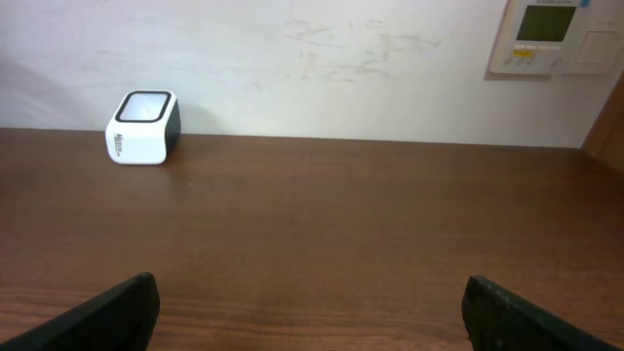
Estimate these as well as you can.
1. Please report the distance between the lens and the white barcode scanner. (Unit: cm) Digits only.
49.1
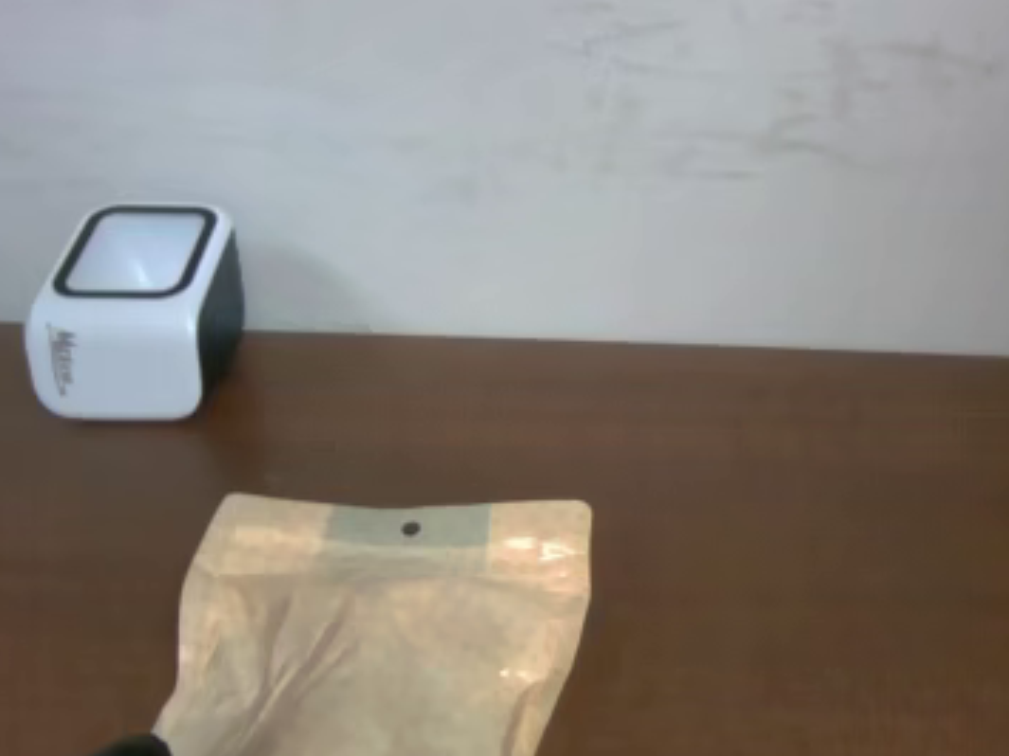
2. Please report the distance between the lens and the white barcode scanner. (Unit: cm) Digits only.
49.1
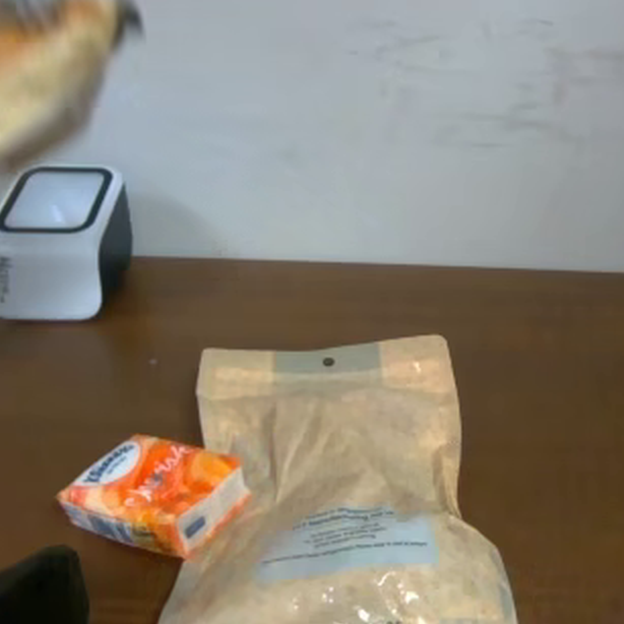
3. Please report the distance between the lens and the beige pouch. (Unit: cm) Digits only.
26.4
